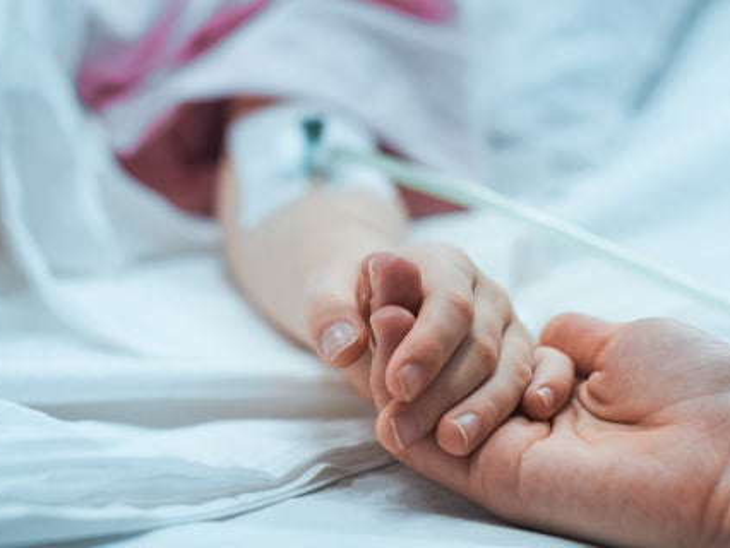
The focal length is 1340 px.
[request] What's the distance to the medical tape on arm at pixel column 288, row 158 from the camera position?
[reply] Approximately 23.4 in.
